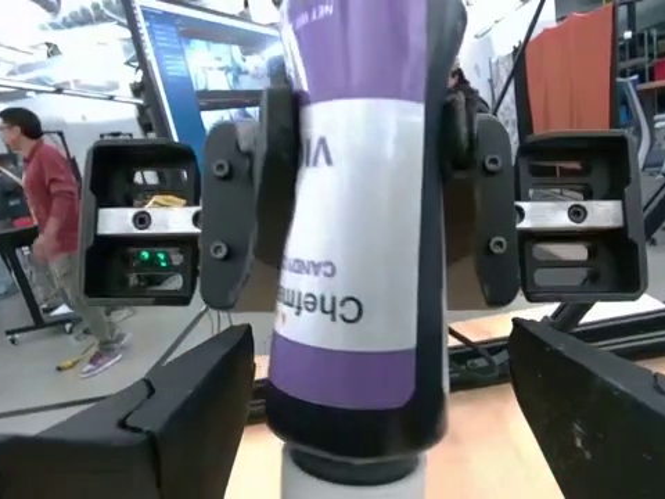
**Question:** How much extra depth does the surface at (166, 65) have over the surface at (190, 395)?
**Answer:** 884 millimetres

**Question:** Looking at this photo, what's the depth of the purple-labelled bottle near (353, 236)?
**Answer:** 83 millimetres

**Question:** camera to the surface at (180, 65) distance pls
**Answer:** 990 millimetres

